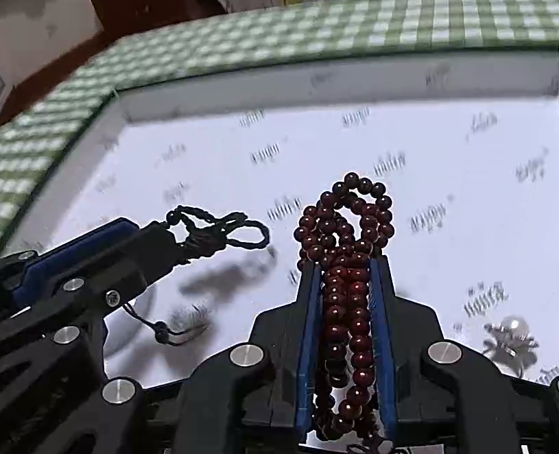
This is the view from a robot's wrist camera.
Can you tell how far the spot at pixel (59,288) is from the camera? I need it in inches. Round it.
5 inches
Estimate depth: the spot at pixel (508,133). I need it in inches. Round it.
8 inches
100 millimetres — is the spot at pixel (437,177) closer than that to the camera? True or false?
false
